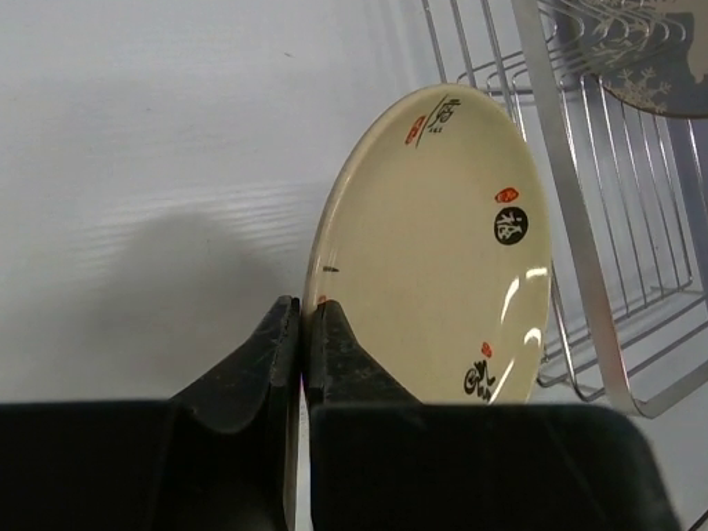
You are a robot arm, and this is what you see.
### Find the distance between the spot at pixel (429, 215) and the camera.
191 mm

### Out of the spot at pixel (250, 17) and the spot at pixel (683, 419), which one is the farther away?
The spot at pixel (683, 419)

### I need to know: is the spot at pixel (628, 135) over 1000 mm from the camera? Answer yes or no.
No

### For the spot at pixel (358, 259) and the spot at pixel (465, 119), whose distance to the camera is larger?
The spot at pixel (465, 119)

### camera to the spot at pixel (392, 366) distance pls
183 mm

